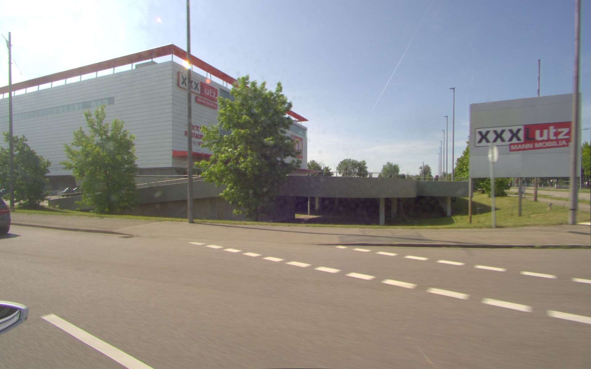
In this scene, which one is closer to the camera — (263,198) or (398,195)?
(263,198)

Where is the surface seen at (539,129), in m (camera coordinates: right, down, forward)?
(13.16, -3.15, 16.35)

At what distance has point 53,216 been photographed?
15889mm

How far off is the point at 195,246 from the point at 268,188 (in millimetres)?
8867

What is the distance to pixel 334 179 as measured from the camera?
18859 millimetres

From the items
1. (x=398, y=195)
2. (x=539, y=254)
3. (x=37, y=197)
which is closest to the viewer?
(x=539, y=254)

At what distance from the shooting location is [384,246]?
8.31 m

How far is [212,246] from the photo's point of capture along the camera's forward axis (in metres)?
8.31

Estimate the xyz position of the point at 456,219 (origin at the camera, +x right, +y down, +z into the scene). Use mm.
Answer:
(12366, 2192, 23314)

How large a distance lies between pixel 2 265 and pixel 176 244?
3529mm

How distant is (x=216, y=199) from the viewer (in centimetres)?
2301

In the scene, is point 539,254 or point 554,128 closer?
point 539,254

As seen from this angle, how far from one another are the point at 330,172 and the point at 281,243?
10.8 metres

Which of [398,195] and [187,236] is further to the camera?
[398,195]

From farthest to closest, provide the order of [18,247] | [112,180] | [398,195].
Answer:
[112,180]
[398,195]
[18,247]

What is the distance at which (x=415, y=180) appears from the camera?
956 inches

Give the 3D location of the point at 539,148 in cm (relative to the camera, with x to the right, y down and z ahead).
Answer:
(1315, -218, 1635)

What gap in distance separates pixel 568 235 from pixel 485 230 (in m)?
2.23

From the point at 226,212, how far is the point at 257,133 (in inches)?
330

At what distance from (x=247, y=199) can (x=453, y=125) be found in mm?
35509

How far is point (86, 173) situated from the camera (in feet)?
71.3

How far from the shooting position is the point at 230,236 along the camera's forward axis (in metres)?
9.84

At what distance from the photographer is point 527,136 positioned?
16541 mm
